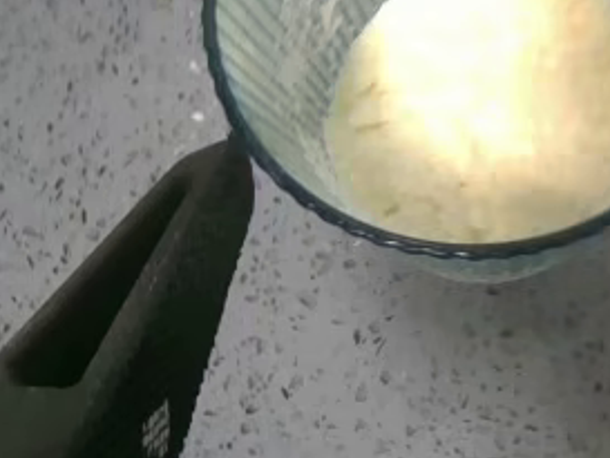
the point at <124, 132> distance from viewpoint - 24.1 centimetres
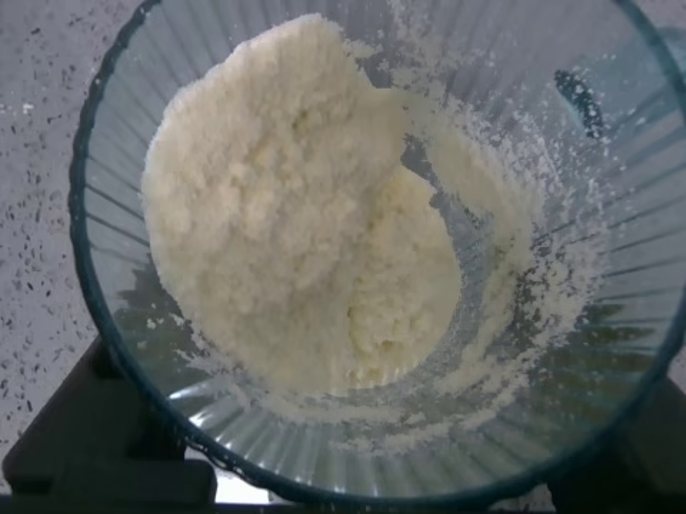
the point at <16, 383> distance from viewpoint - 17.5 centimetres
